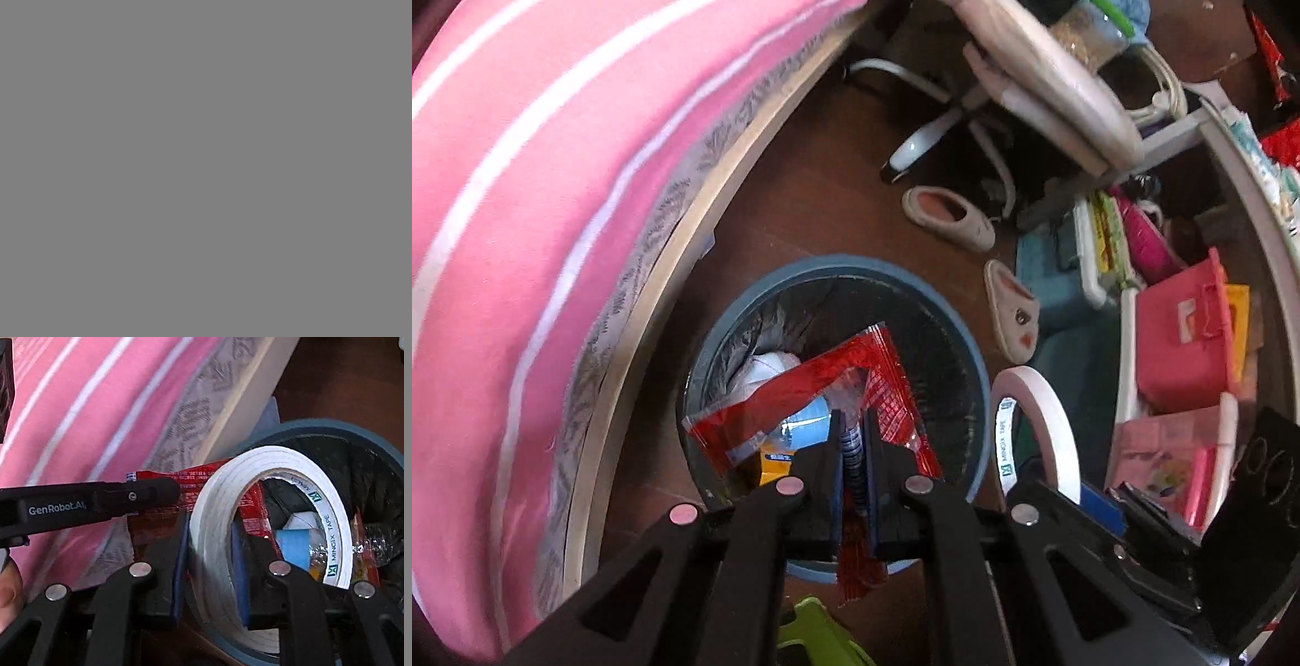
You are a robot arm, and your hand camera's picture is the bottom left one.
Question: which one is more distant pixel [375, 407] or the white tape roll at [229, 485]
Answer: It's pixel [375, 407].

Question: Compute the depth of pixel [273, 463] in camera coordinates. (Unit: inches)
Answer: It's about 4.9 in away.

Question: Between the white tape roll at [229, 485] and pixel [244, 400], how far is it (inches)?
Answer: Close to 13.7 in.

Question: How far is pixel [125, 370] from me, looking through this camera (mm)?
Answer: About 287 mm.

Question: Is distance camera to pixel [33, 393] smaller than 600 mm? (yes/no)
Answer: Yes

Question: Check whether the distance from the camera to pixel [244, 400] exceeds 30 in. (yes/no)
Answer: No

